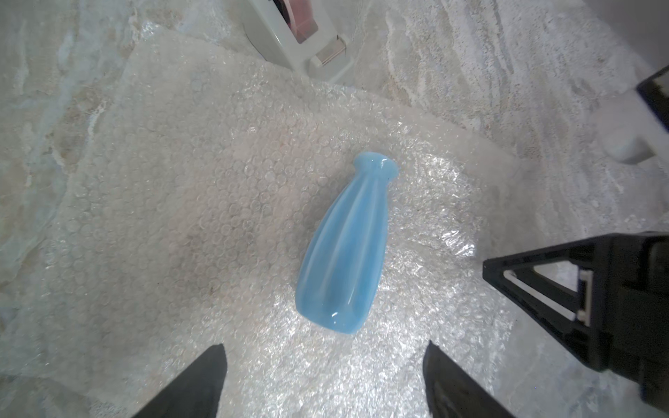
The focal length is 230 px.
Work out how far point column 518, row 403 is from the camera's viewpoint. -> approximately 19.2 centimetres
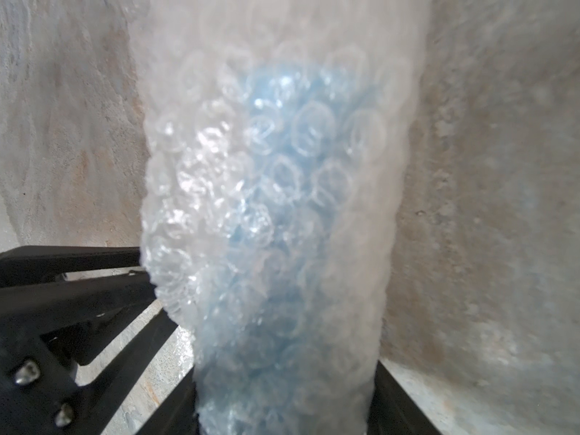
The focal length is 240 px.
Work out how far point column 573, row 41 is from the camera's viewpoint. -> approximately 7.0 centimetres
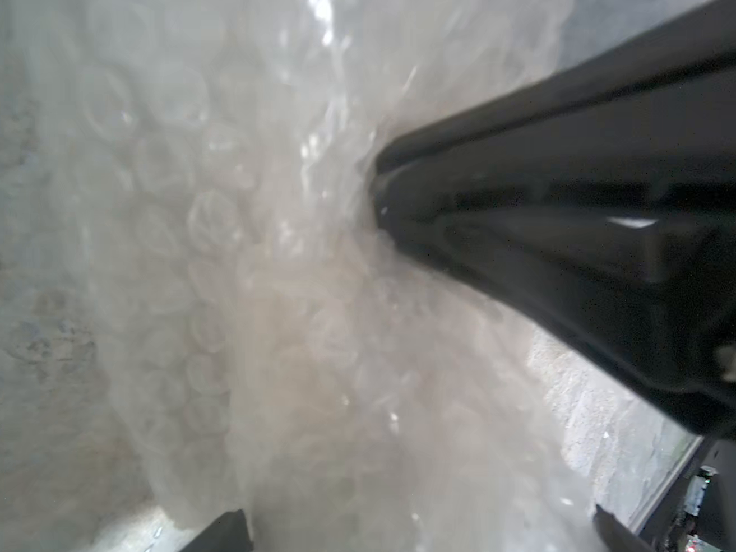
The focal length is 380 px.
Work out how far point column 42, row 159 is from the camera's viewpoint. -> approximately 9.4 centimetres
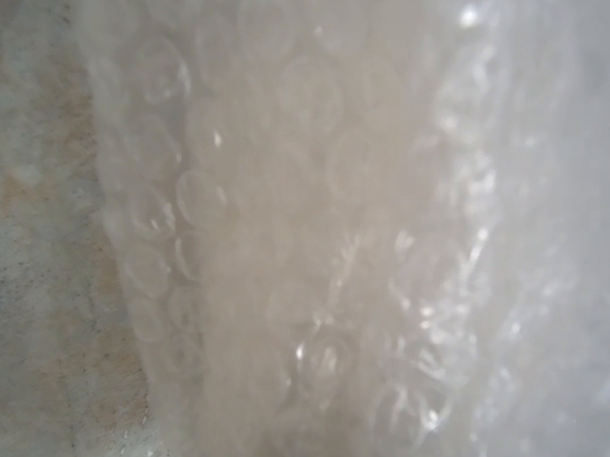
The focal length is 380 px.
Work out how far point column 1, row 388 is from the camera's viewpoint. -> approximately 10.5 centimetres
